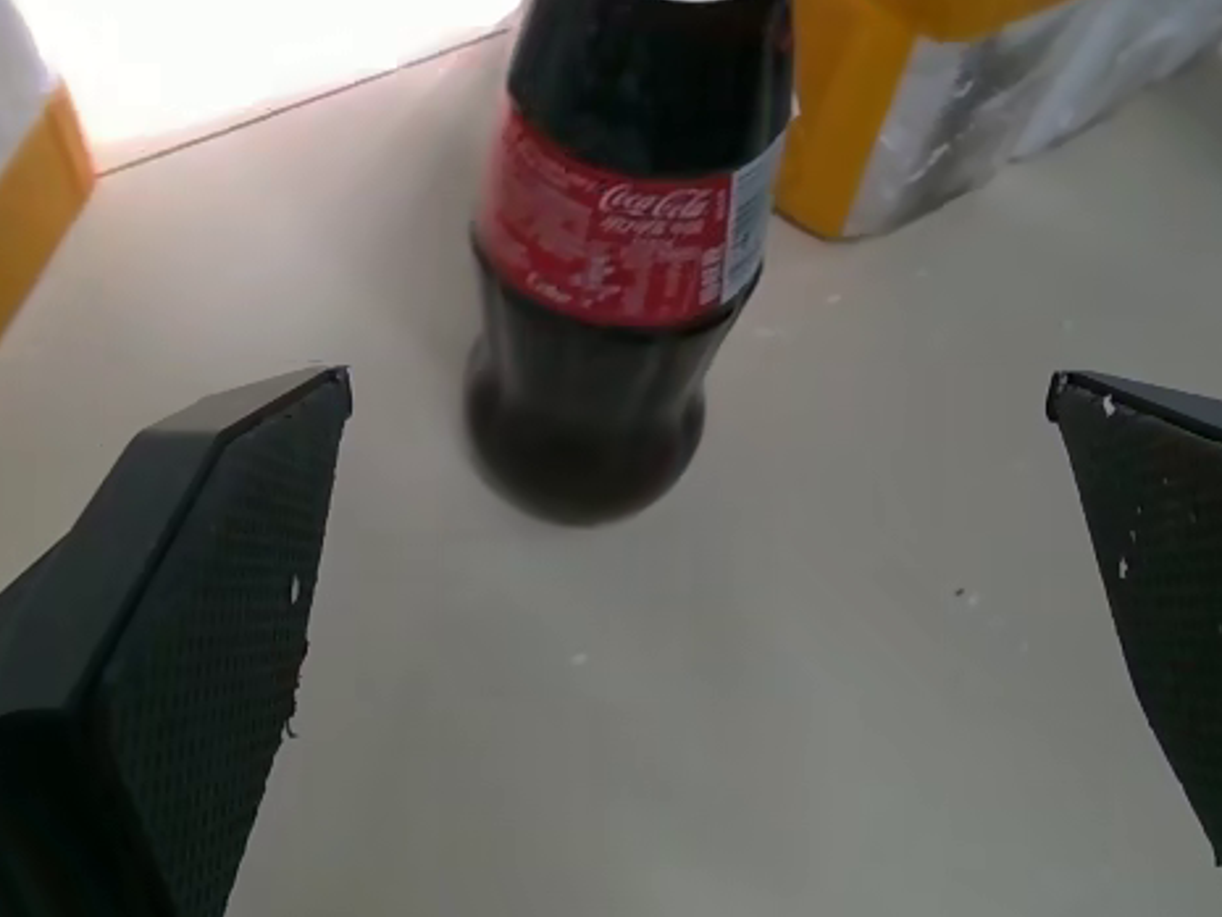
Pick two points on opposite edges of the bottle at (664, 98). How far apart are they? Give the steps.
Real size ≈ 4.6 cm
Opposite edges: (509, 68), (788, 123)
Apparent size = √((788 - 509)² + (123 - 68)²) = 284 px
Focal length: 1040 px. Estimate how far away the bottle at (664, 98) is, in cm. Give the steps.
Distance = focal length × real size / apparent size = 1040 × 4.6 / 284 = 16.8 cm
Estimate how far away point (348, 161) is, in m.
0.291
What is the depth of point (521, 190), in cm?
17.1
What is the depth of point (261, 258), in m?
0.267
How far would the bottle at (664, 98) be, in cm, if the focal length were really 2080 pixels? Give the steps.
Distance = focal length × real size / apparent size = 2080 × 4.6 / 284 = 33.7 cm
